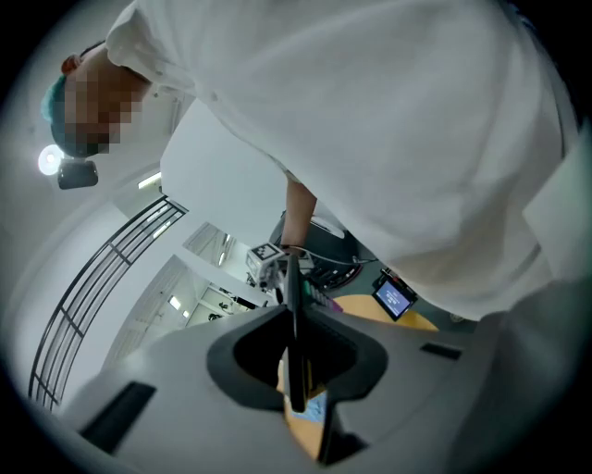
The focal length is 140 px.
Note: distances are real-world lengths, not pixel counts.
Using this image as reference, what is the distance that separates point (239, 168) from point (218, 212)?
105.1 cm

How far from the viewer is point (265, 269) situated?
30.6 centimetres

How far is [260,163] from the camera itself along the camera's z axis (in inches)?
68.45

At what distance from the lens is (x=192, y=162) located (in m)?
1.850

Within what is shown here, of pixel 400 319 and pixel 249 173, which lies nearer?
pixel 400 319

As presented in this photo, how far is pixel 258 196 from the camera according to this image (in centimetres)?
209.1

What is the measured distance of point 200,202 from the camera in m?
2.392

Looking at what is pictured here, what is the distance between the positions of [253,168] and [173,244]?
6.335 feet

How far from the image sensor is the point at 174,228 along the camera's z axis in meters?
2.173

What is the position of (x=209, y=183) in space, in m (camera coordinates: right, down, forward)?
(-1.430, -0.893, 2.083)

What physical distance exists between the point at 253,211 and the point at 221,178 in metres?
0.758

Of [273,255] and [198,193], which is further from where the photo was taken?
[198,193]

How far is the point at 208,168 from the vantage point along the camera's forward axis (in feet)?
6.222

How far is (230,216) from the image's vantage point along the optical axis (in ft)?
8.149

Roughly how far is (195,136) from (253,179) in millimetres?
1132

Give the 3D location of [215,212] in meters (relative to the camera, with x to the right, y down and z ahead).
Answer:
(-1.534, -0.464, 2.496)

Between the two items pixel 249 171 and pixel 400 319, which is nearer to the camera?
pixel 400 319

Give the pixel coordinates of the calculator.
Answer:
(295, 347)
